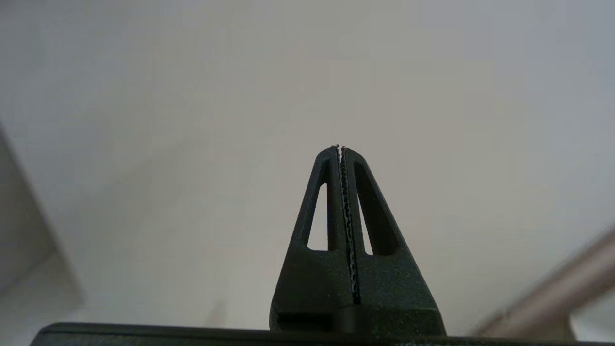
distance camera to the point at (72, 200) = 44.6 centimetres.
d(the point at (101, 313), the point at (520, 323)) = 90.9 centimetres.
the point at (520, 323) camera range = 67.2 centimetres.
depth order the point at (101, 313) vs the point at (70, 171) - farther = The point at (101, 313).
